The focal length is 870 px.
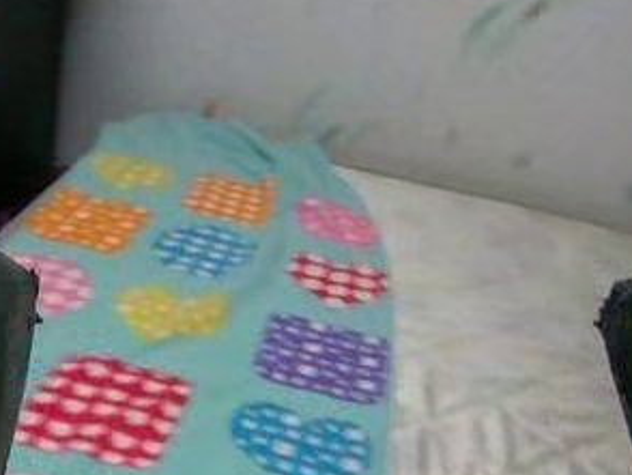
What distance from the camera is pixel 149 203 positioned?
109.5 centimetres

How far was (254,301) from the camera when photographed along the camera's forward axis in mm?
951

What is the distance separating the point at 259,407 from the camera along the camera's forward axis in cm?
79.1

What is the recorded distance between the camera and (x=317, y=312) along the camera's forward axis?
96.3 cm

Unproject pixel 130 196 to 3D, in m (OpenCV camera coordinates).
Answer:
(-0.236, -0.051, 1.095)

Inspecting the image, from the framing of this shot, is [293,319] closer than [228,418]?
No

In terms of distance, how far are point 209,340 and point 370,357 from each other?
0.168 metres

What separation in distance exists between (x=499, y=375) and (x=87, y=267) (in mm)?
456

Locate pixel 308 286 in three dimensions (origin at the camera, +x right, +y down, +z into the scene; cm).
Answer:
(-1.0, 5.7, 100.7)

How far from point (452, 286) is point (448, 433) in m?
0.292

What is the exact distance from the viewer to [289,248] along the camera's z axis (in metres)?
1.077

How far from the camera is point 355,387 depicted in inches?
33.54

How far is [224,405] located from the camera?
783 mm

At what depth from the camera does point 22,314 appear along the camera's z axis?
0.308 ft

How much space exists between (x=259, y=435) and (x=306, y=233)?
16.11 inches

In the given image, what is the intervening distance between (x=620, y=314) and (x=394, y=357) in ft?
2.700

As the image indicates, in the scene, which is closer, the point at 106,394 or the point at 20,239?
the point at 106,394

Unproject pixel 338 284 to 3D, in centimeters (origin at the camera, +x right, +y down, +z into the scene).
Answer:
(2.5, 5.6, 102.8)

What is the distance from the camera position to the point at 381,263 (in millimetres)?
1103

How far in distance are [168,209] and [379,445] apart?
447 millimetres
